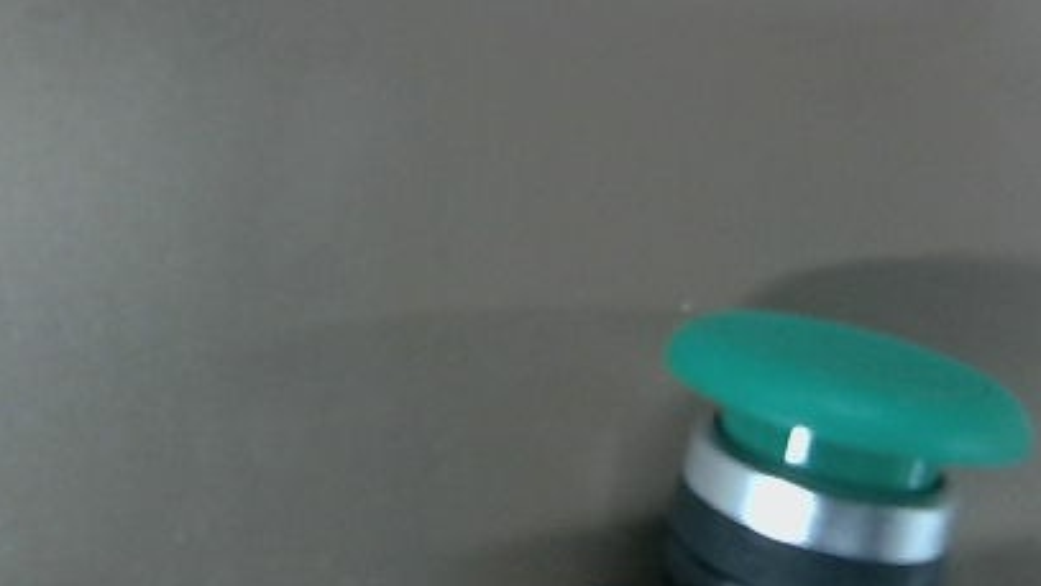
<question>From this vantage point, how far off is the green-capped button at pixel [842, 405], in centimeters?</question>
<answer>12</answer>
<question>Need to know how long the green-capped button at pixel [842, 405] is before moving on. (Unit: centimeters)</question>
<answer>4</answer>
